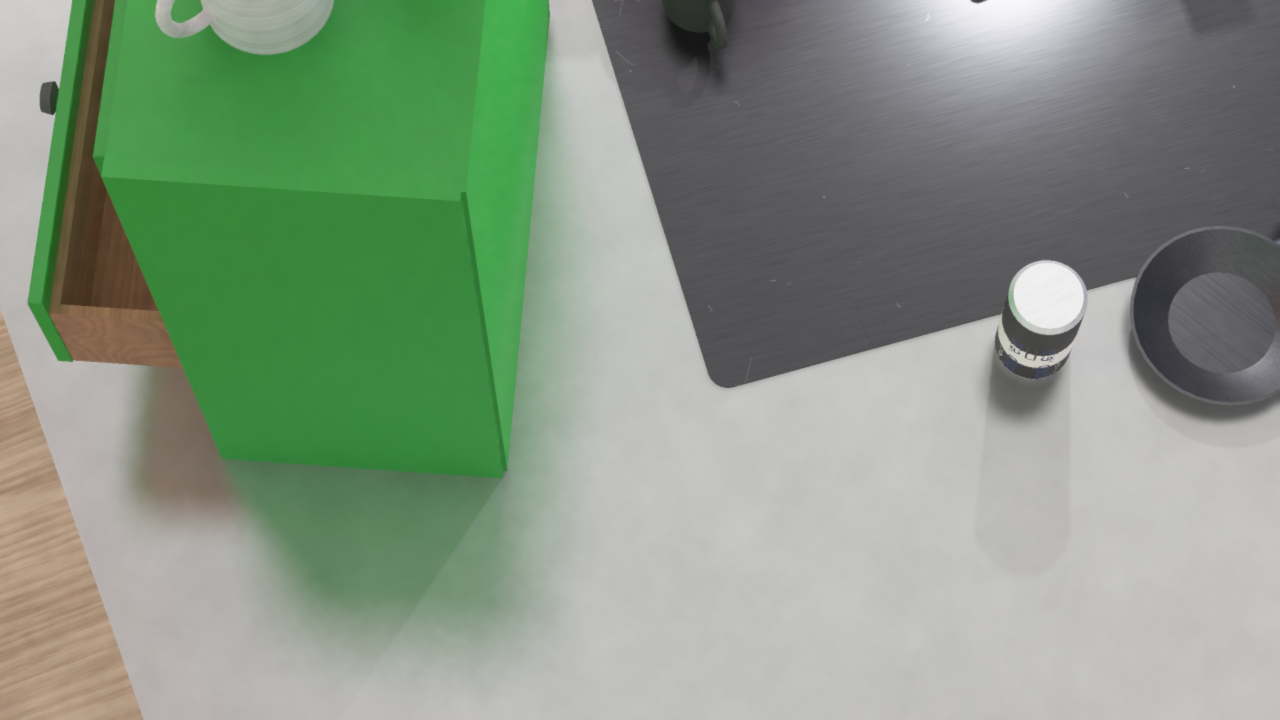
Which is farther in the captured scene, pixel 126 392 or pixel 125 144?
pixel 126 392

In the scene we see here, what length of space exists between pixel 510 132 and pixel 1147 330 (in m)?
0.617

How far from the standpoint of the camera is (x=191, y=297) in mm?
2349

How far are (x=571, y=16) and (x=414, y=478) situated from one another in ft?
1.491

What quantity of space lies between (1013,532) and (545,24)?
0.608m

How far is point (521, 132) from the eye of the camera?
2610mm

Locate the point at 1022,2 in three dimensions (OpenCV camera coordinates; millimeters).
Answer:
(345, -322, 2865)

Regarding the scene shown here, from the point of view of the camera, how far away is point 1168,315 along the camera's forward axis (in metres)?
2.763

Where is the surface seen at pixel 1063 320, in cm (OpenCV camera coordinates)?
(35.1, -3.3, 263.7)

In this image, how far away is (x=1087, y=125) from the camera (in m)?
2.825

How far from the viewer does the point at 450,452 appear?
2.662 m

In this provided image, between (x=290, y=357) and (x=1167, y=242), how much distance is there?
2.612 feet

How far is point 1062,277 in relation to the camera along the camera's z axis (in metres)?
2.649

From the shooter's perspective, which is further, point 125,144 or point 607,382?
point 607,382

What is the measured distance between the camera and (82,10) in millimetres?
2534

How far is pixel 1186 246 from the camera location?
2769 mm
